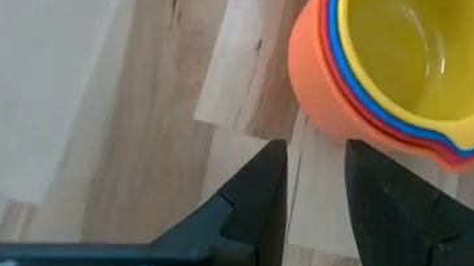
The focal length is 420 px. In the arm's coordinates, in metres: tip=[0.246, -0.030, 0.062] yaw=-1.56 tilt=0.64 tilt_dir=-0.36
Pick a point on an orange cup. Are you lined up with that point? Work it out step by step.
Orange cup: pixel (336, 116)
Where the gripper would land, going straight down: (261, 173)
Gap right in the image ≈ 0.019 m
Gap up in the image ≈ 0.019 m
Image right, in the arm's axes = (cos(yaw), sin(yaw)) = (cos(-1.56), sin(-1.56)) = (0.011, -1.000)
Image up, in the arm's axes = (-sin(yaw), cos(yaw)) = (1.000, 0.011)
Move = gap right × image right + gap up × image up = 0.019 × (0.011, -1.000) + 0.019 × (1.000, 0.011) = (0.019, -0.019) m
Target = tip + move = (0.246, -0.030) + (0.019, -0.019) = (0.265, -0.049) m
Distance to move = √(0.019² + (-0.019)²) = 0.027 m
Lined up (within 0.02 m)? 0.027 ≥ 0.02, so no
